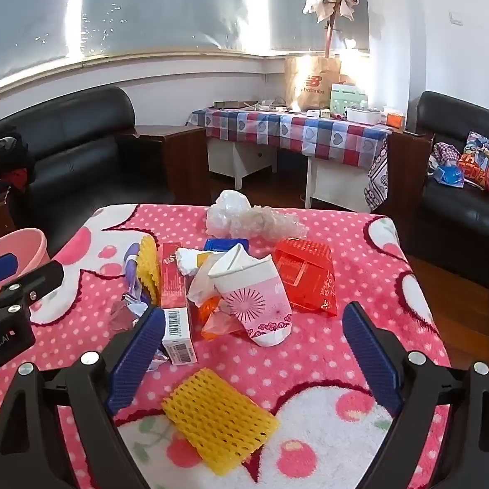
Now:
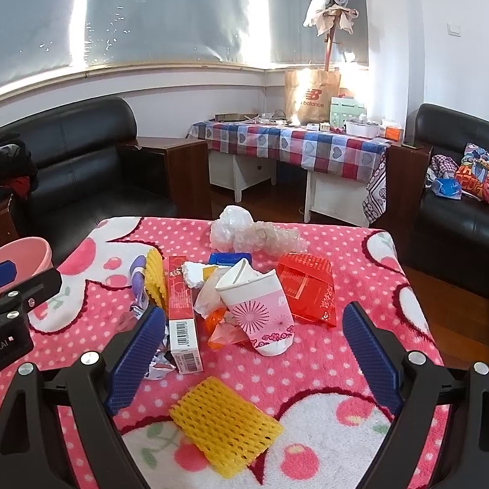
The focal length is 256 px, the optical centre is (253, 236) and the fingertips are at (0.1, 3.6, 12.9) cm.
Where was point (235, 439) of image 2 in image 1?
[229, 435]
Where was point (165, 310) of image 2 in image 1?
[158, 300]
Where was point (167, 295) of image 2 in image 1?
[160, 282]
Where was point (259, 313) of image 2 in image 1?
[255, 301]
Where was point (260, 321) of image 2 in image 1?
[256, 310]
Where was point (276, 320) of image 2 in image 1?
[273, 308]
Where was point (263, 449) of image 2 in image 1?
[258, 445]
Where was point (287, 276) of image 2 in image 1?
[285, 263]
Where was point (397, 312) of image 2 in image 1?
[400, 301]
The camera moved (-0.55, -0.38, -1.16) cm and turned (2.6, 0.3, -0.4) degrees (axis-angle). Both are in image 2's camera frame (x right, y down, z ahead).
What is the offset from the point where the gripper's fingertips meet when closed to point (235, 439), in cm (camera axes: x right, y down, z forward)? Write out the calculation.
Same point in image 1: (229, 435)
Lens distortion: too large to triangulate
Depth ≈ 14.4 cm
Right of the camera ≈ -1.3 cm
Down from the camera ≈ 15.0 cm
Offset = (right, down, depth) − fingertips = (-1.3, 15.0, 14.4) − (0.1, 3.6, 12.9) = (-1.4, 11.4, 1.5) cm
Would closing now pinch that exact spot? no
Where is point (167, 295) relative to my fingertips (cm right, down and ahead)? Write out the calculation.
Same point in image 1: (160, 282)
Lens distortion: small
With the camera's turn undone = (160, 282) rotated by (-2.6, -0.3, 0.4) degrees = (157, 294)
Disparity in x = 157 − 167 = -10 px
Pixels from centre = 157 − 253 = -96 px
Depth = (focal length × move right − pixels from centre × move ahead) / disparity = (256 × (-0.55) − (-96) × (-1.16)) / (-10) = (-140.8 − 111.36) / (-10) = -252.16 / (-10) = 25.2 cm
Right of the camera ≈ -9.0 cm
Down from the camera ≈ 6.1 cm
Offset = (right, down, depth) − fingertips = (-9.0, 6.1, 25.2) − (0.1, 3.6, 12.9) = (-9.1, 2.5, 12.3) cm
Would closing now pinch that exact spot? no
